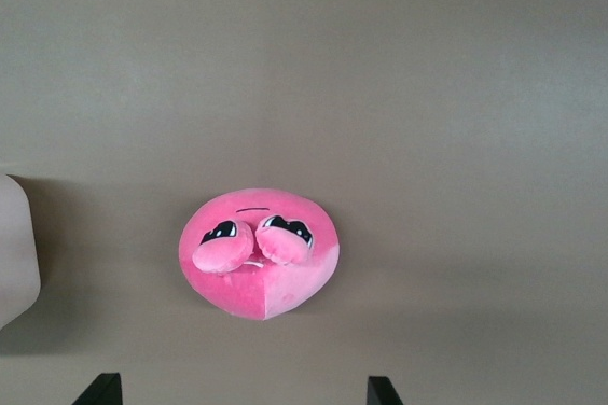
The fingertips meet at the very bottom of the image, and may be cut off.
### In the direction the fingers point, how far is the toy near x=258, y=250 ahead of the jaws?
9.6 inches in the pointing direction.

